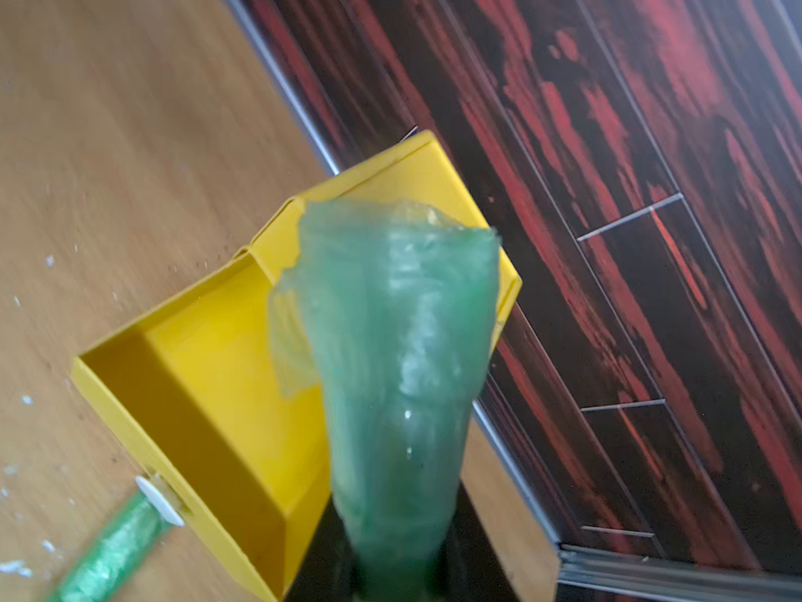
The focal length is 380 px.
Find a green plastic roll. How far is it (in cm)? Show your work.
Position in the image: (129, 536)
Opposite edges: (87, 551), (123, 582)
Size in pixels = sqrt((123 - 87)**2 + (582 - 551)**2) = 48 px
Actual size ~ 3.2 cm
Depth = focal length * actual size / size in pixels = 380 * 3.2 / 48 = 25.3 cm
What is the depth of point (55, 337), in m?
0.311
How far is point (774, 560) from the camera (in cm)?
49.2
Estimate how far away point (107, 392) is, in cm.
21.0
